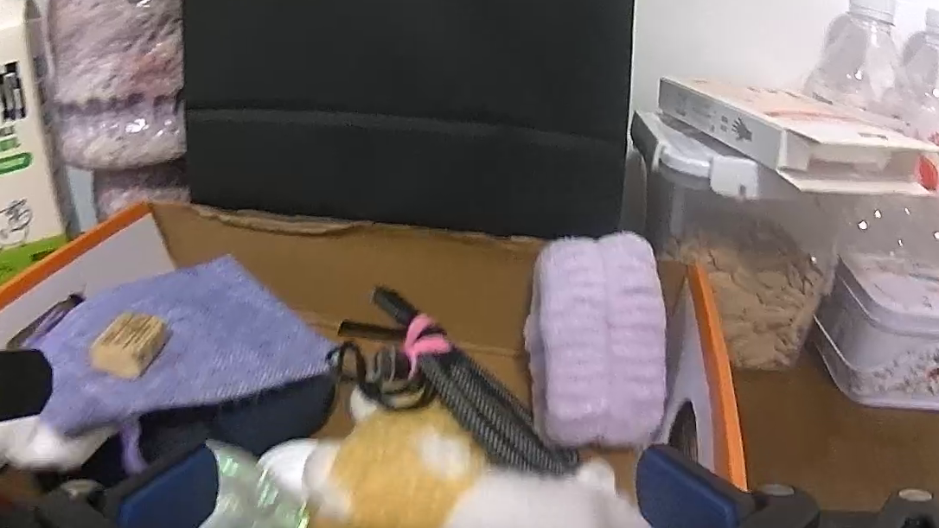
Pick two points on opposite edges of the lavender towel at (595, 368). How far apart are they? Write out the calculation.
Physical span ≈ 8.9 cm
Opposite edges: (595, 240), (595, 443)
Span in pixels = 443 - 240 = 203 px
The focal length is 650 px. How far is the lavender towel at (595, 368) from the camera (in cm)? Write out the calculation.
Distance from the camera = focal length × physical span / span in pixels = 650 × 8.9 / 203 = 28.5 cm
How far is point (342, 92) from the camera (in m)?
0.33
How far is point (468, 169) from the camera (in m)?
0.32
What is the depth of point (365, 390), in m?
0.23
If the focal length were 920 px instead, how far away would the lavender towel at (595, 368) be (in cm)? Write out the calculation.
Distance from the camera = focal length × physical span / span in pixels = 920 × 8.9 / 203 = 40.3 cm
